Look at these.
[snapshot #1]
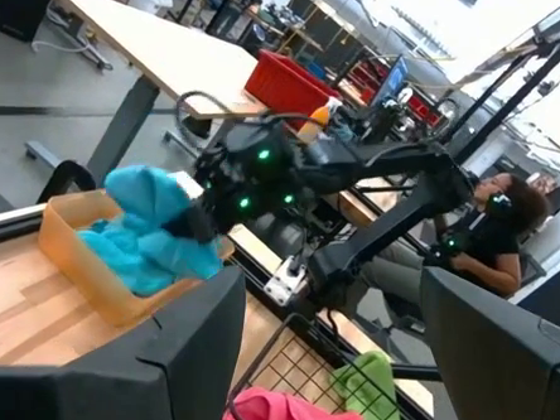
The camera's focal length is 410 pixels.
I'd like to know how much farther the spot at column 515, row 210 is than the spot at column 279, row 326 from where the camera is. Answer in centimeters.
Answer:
91.6 cm.
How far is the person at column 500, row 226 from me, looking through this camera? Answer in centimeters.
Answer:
167.3 cm.
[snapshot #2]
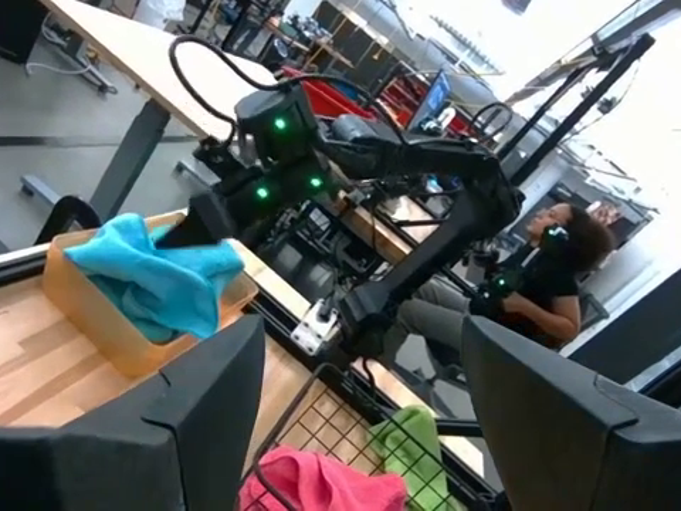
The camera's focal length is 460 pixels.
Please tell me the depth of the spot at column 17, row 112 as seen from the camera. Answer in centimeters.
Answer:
231.0 cm.
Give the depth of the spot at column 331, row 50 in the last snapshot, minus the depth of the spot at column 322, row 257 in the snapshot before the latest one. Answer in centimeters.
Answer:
432.6 cm.
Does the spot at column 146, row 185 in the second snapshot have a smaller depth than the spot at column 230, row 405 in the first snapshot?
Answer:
No.
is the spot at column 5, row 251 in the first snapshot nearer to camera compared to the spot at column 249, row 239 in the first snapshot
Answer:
Yes.
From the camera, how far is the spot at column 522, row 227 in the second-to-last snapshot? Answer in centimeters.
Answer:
167.1 cm.
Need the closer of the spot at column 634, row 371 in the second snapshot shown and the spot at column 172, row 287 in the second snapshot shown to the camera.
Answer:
The spot at column 172, row 287 in the second snapshot shown.
